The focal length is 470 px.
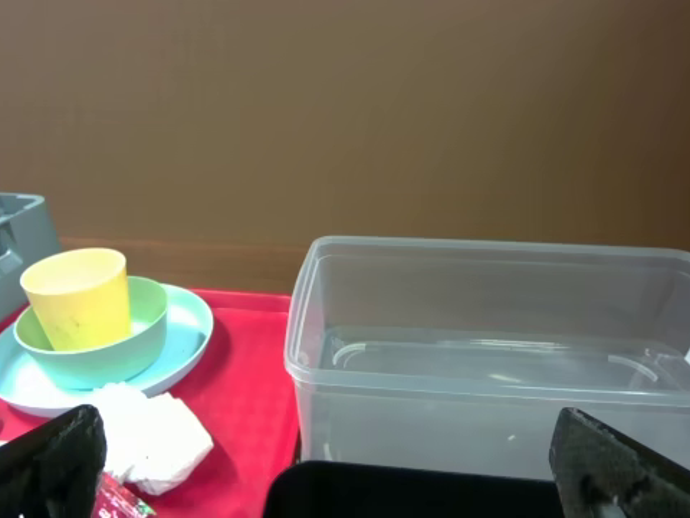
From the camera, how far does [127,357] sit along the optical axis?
1.122 feet

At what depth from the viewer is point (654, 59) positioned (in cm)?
51.4

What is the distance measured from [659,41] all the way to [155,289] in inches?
22.71

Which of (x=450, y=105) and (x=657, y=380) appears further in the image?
(x=450, y=105)

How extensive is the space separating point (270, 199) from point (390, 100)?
0.196 meters

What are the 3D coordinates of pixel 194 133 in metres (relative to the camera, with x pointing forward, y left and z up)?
(0.581, 0.190, 0.159)

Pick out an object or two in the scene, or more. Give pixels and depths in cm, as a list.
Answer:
- tub [518,333]: 42.2 cm

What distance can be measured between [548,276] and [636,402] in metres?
0.176

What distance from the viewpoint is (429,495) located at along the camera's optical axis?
0.262 metres

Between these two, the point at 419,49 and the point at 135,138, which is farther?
the point at 135,138

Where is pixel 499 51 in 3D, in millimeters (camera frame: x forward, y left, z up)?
(520, -171, 230)

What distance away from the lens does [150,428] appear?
298mm

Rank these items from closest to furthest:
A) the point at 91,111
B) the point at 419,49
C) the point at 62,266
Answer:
1. the point at 62,266
2. the point at 419,49
3. the point at 91,111

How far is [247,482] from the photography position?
0.968ft

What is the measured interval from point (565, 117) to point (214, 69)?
0.414 meters

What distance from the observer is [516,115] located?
54.8 cm

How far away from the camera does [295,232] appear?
2.072ft

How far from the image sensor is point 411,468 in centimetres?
27.4
